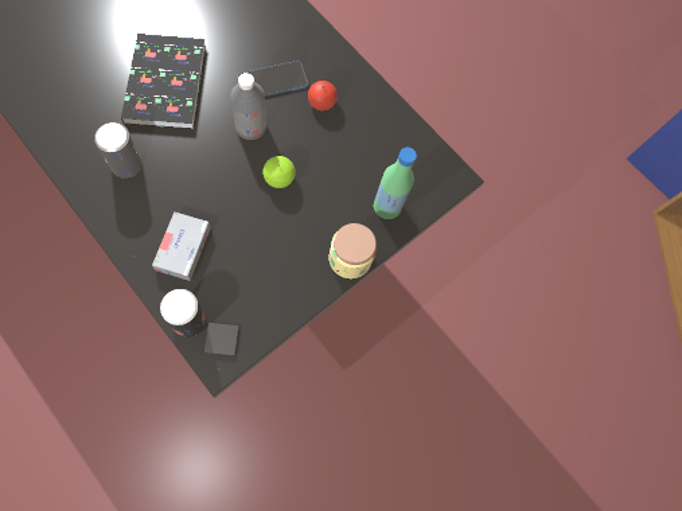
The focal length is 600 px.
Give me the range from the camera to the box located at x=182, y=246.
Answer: 119.1 centimeters
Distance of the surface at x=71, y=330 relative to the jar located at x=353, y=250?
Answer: 115.3 centimeters
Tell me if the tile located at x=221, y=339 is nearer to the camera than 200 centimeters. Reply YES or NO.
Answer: YES
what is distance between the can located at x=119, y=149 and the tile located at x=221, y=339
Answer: 41.7 centimeters
